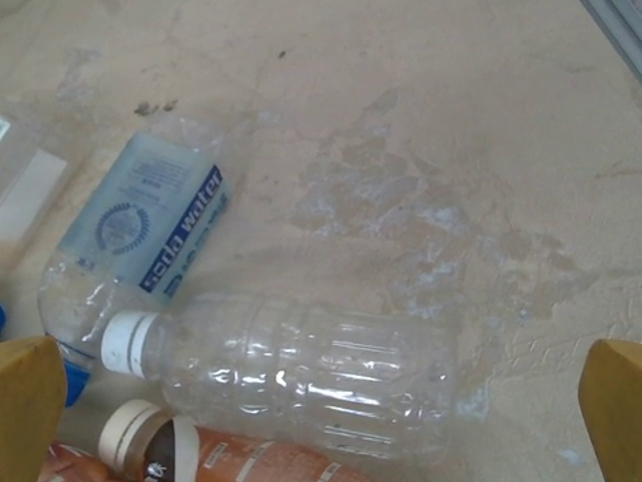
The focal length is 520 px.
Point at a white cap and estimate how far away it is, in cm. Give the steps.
Pixel: (122, 349)
Opposite edges: (119, 372), (133, 311)
Apparent size = sqrt((133 - 119)^2 + (372 - 311)^2) = 63 px
Actual size ≈ 2.9 cm
Distance from the camera = focal length * actual size / apparent size = 520 * 2.9 / 63 = 23.9 cm
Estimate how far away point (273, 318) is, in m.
0.232
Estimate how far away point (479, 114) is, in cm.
33.8
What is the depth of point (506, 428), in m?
0.249
